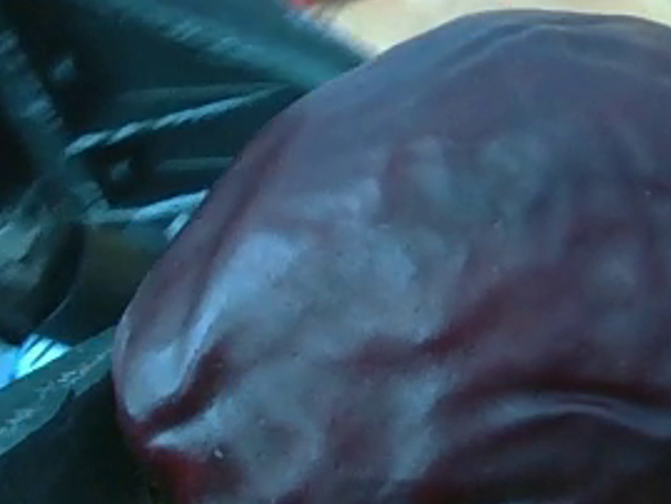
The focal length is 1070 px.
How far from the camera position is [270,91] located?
0.245m

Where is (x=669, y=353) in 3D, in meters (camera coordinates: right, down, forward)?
(0.032, 0.010, 0.099)

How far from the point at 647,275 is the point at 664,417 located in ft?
0.045

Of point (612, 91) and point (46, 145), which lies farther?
point (46, 145)

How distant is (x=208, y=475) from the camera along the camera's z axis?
103 mm

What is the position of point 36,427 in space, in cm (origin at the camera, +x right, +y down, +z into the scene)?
(-2.8, 1.7, 11.0)

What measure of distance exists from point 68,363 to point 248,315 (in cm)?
3.7

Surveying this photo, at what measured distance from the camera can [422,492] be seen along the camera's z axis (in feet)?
0.321

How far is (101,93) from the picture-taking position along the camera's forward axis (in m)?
0.254

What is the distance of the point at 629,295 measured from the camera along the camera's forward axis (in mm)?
99

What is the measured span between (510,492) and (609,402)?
1.2cm

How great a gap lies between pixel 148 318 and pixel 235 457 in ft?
0.060

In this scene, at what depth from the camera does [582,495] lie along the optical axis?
9.8 centimetres

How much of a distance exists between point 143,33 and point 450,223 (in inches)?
6.04

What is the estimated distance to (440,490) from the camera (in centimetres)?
9.8

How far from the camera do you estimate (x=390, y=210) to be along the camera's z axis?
0.101 meters

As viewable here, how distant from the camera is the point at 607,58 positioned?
10.9 cm

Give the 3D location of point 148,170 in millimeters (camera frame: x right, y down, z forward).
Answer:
(-43, -20, 265)

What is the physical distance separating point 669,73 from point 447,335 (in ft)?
0.124

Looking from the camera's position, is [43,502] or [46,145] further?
[46,145]

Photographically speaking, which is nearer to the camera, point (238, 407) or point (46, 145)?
point (238, 407)
